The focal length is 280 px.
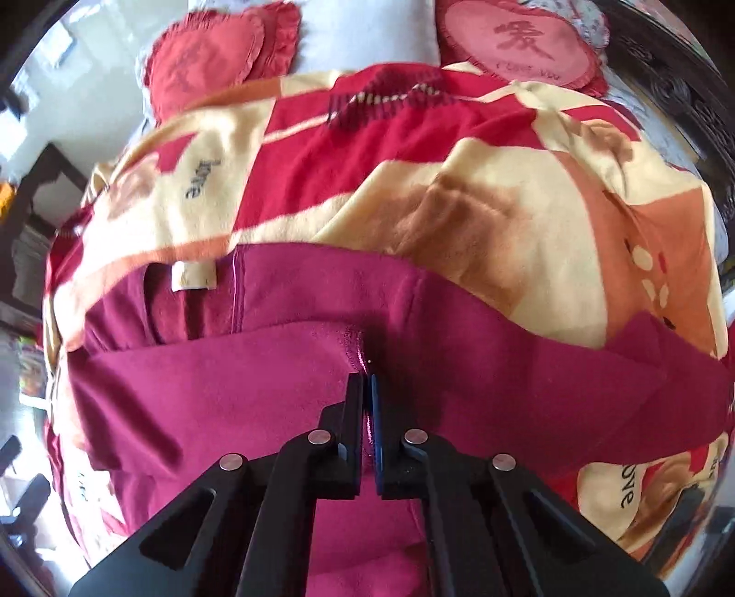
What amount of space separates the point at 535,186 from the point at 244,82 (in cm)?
52.6

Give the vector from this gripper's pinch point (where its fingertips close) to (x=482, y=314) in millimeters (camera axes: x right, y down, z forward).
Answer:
(56, -34, 4)

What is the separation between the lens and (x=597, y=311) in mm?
146

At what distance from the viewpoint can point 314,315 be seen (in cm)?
14.7

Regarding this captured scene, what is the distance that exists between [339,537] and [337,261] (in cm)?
15.3

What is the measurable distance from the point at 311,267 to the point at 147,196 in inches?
9.40

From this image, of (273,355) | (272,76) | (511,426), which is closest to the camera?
(511,426)

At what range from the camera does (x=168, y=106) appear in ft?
1.233

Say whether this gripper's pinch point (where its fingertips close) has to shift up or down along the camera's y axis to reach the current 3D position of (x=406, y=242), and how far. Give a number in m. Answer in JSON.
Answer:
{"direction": "up", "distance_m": 0.074}

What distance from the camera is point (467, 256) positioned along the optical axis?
15.4cm

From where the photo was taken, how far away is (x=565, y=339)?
0.147m

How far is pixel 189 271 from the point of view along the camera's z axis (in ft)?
0.542

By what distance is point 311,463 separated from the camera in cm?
6.8

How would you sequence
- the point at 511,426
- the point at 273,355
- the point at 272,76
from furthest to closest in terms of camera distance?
the point at 272,76 > the point at 273,355 > the point at 511,426

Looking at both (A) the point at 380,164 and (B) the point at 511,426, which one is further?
(A) the point at 380,164

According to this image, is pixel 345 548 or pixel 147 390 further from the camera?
pixel 147 390

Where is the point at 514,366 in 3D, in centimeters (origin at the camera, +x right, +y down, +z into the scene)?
(7.3, 2.9, 12.5)

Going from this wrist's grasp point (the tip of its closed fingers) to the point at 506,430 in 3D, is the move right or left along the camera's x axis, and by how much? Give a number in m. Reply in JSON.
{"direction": "right", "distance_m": 0.065}

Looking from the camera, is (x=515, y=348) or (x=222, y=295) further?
(x=222, y=295)

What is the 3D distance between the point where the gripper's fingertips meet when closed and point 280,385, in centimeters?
5.2

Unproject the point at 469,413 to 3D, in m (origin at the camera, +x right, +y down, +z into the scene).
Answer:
(0.048, 0.049, 0.121)

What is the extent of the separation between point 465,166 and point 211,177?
8.98 inches

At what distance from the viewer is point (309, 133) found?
8.94 inches

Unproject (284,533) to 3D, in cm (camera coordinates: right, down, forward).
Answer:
(-1.7, 4.6, 4.2)

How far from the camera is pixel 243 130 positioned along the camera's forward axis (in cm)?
25.0

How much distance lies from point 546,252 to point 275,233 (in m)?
0.182

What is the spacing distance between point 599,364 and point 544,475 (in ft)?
0.217
